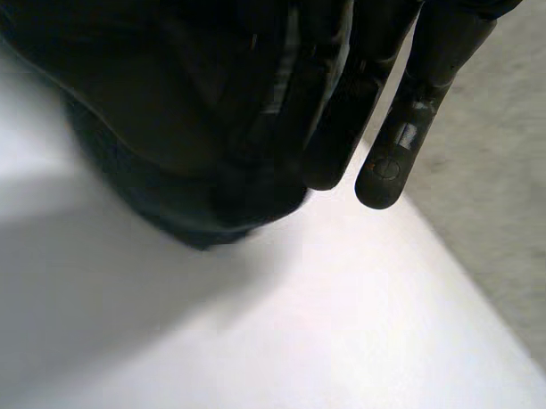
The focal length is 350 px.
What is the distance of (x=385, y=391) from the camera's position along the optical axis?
0.226 m

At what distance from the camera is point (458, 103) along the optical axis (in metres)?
0.556

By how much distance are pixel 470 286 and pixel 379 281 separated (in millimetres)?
334

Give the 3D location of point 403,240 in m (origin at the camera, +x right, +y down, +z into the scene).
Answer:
(0.168, 0.046, 0.452)

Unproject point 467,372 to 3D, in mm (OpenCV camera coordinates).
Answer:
(189, 163, 342)

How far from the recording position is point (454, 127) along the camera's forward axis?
1.851ft

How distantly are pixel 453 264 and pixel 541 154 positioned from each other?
20.7 centimetres

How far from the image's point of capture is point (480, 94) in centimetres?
53.9

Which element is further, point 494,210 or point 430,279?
point 494,210

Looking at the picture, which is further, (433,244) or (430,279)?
(433,244)

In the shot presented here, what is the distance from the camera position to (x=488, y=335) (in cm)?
47.2

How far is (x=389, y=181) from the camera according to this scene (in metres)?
0.112

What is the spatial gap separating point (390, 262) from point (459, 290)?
0.216m

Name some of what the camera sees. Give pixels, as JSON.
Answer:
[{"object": "shorts", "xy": [184, 210]}]

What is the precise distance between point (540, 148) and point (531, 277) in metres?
0.199

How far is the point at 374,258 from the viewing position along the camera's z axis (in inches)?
13.34

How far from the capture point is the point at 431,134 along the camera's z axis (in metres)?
0.582
